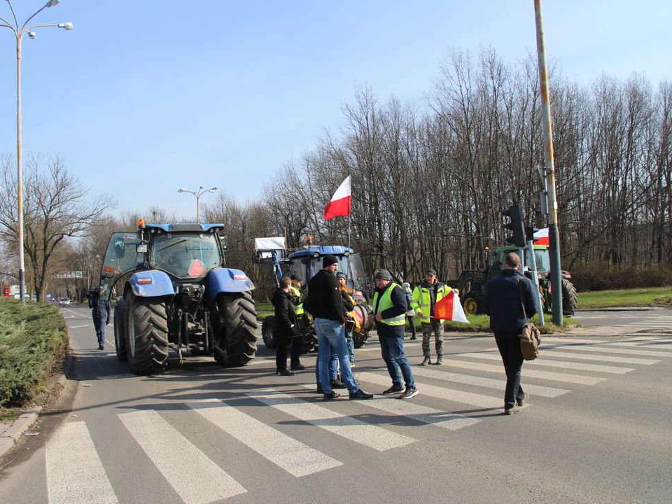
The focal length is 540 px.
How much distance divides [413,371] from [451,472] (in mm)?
4846

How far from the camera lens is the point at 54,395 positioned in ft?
26.4

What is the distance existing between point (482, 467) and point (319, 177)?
35.9 m

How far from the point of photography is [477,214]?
108ft

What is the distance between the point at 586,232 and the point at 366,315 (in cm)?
3268

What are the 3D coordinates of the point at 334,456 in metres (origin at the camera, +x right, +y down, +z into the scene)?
(-0.01, 1.90, 5.04)

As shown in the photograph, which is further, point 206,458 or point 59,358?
point 59,358

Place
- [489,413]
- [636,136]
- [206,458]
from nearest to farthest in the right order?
1. [206,458]
2. [489,413]
3. [636,136]

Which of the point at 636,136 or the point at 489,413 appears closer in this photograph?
the point at 489,413

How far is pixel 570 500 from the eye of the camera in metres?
3.95

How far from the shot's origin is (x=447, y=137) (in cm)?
3367

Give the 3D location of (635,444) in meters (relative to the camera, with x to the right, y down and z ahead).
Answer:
(2.78, 1.79, 5.10)

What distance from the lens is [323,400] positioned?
7.44 meters

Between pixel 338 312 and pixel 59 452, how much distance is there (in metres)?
3.65

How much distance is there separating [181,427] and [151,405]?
142 centimetres

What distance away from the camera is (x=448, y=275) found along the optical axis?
37890 millimetres

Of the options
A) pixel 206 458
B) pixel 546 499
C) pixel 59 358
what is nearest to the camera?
pixel 546 499

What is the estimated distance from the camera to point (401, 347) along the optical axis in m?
7.45

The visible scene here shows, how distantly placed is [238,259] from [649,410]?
46.3 m

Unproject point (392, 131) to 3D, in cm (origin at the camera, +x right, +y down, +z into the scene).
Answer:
(370, -791, 3570)

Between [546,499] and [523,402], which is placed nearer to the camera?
[546,499]

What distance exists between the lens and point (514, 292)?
6456 millimetres

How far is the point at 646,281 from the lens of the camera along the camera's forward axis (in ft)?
117
